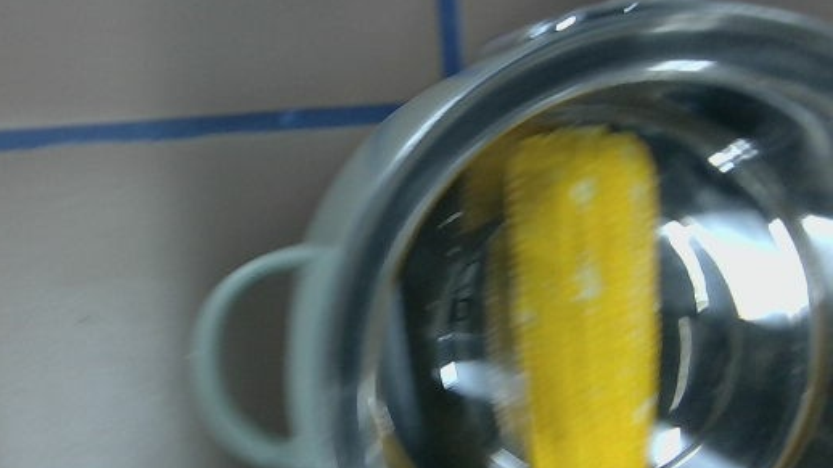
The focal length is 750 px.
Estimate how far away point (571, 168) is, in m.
0.309
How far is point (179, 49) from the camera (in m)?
0.333
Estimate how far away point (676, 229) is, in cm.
34.4
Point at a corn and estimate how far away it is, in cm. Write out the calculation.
Position in the image: (586, 386)
Edges: (515, 365), (657, 363)
Span in the image = sqrt((657 - 515)^2 + (365 - 363)^2) = 142 px
True span ≈ 5.9 cm
Distance = focal length * true span / span in the image = 750 * 5.9 / 142 = 31.2 cm
